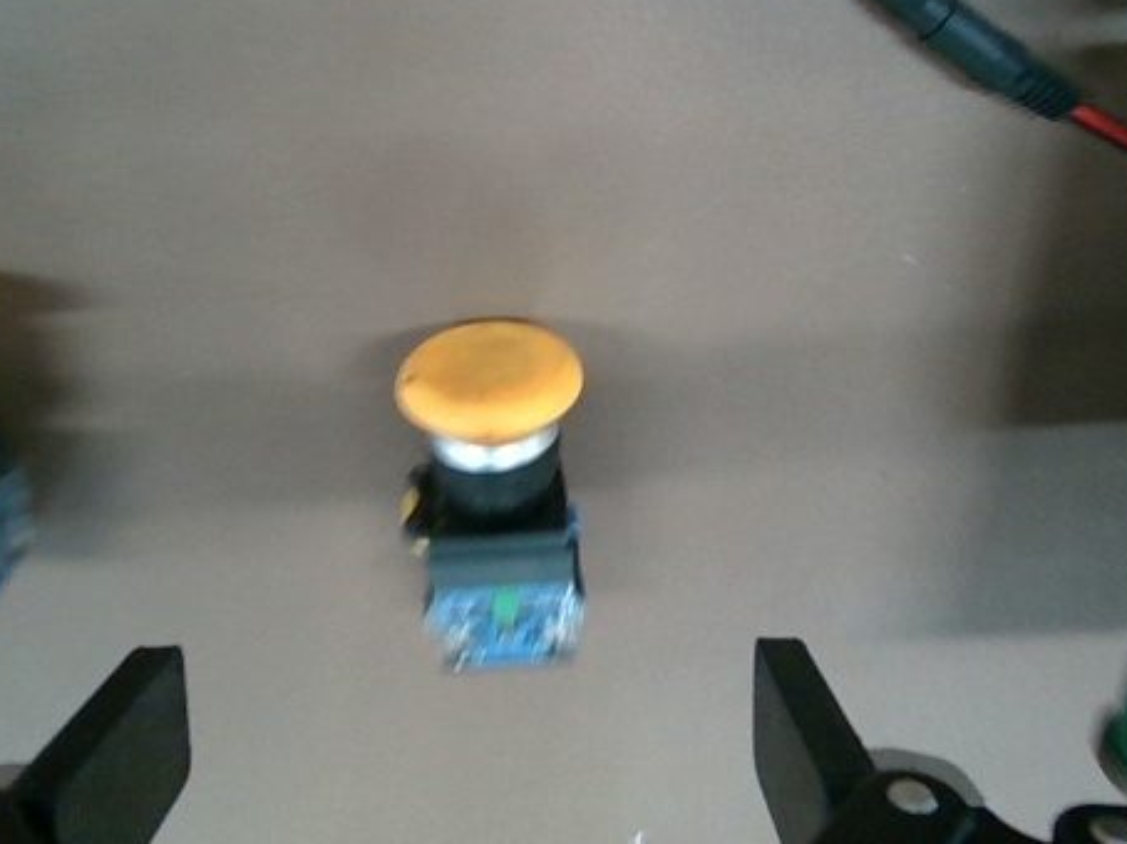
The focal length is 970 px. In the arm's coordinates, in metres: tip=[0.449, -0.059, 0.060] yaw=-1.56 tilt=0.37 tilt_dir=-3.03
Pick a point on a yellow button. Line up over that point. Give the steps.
Yellow button: at (487, 381)
Going straight down, the gripper lands at: (478, 493)
Offset right in the image: about 0.003 m
Offset up in the image: about 0.024 m
Image right, in the arm's axes = (cos(yaw), sin(yaw)) = (cos(-1.56), sin(-1.56)) = (0.011, -1.000)
Image up, in the arm's axes = (-sin(yaw), cos(yaw)) = (1.000, 0.011)
Move = offset right * image right + offset up * image up = 0.003 * (0.011, -1.000) + 0.024 * (1.000, 0.011) = (0.024, -0.003) m
Goal = tip + move = (0.449, -0.059) + (0.024, -0.003) = (0.473, -0.062) m
Distance to move = sqrt(0.024^2 + (-0.003)^2) = 0.024 m
Lined up already (within 0.02 m)? 0.024 >= 0.02, so no
